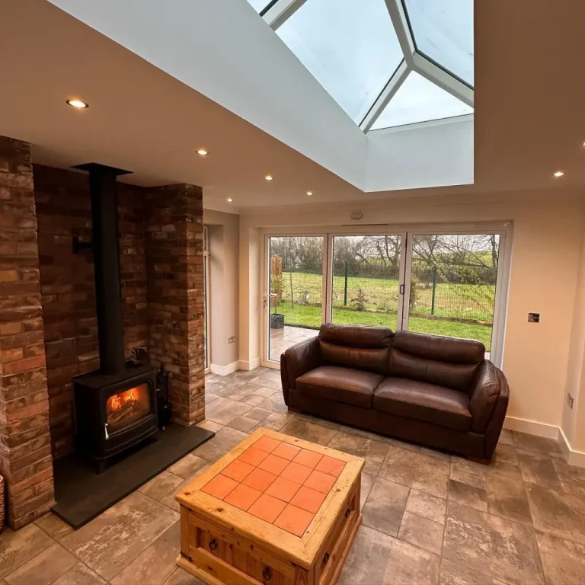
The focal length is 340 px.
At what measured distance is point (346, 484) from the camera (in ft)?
6.35

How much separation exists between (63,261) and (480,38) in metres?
3.03

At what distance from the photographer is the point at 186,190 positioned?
3127 millimetres

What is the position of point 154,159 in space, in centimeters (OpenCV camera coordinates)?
(-95, -91, 234)

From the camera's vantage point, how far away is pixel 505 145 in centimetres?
187

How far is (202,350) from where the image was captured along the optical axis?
3.45 metres

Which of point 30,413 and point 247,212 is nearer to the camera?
point 30,413

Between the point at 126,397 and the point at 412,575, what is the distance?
7.71ft

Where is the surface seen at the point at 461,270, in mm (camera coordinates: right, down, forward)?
(1887, -250, 3789)

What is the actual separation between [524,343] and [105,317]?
151 inches

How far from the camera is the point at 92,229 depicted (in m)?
2.70

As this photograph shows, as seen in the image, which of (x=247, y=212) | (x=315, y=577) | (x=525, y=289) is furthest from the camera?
(x=247, y=212)

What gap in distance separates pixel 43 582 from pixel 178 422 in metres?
1.68

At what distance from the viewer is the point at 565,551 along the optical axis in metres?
2.04

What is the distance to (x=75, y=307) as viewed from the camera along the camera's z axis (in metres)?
2.85

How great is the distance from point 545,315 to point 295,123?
2.97 m

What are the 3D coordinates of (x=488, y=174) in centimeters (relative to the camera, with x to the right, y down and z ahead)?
(148, -89, 257)

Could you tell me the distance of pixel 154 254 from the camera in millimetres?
3373

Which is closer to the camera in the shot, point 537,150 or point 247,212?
point 537,150

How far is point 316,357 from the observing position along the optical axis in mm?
4039

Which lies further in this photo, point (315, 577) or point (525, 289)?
point (525, 289)

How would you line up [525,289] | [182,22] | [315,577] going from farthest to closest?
[525,289] > [315,577] > [182,22]

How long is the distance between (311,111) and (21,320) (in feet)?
7.24
